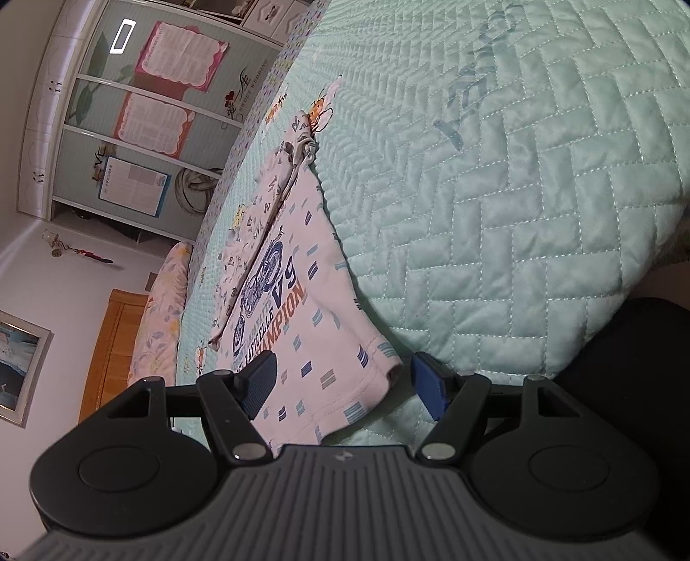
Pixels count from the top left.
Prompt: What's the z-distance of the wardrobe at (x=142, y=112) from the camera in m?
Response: approx. 1.904 meters

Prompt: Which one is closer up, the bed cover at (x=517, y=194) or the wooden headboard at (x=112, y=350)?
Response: the bed cover

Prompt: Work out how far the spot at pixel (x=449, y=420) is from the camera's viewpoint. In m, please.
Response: approx. 0.068 meters

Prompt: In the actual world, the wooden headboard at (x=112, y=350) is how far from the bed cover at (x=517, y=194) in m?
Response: approx. 2.194 meters

